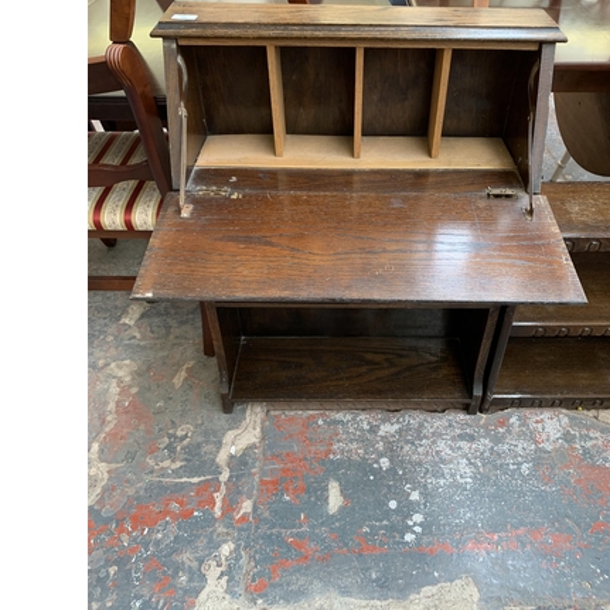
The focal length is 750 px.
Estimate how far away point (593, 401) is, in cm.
171.6
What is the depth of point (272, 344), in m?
1.815
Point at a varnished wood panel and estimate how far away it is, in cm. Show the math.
Pixel: (358, 252)
Opposite edges: (150, 248), (566, 256)
Apparent span = sqrt((566 - 150)**2 + (256 - 248)**2) = 416 px
True span ~ 75.8 cm
Distance = focal length * true span / apparent span = 750 * 75.8 / 416 = 136.7 cm
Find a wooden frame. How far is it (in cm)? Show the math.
Pixel: (358, 208)
Opposite edges: (324, 9), (392, 404)
Apparent span = sqrt((392 - 324)**2 + (404 - 9)**2) = 401 px
True span ~ 80.1 cm
Distance = focal length * true span / apparent span = 750 * 80.1 / 401 = 149.8 cm
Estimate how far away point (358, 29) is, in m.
1.366
